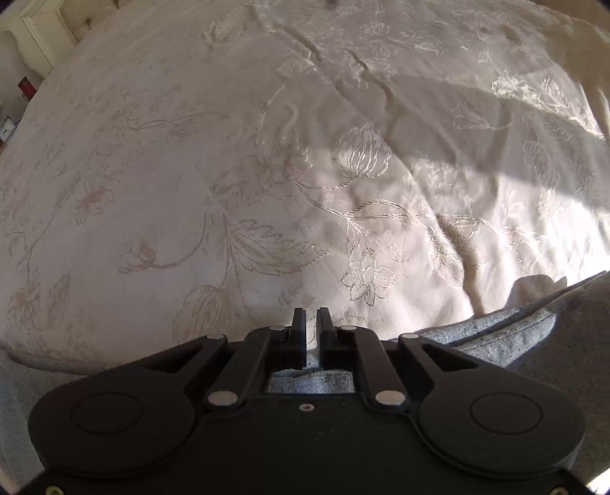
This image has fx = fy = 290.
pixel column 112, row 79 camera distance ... 16.3 in
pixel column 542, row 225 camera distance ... 7.7 in
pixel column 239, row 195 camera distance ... 8.9 in
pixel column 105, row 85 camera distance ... 16.1 in
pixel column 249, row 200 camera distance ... 8.8 in
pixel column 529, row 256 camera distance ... 7.4 in
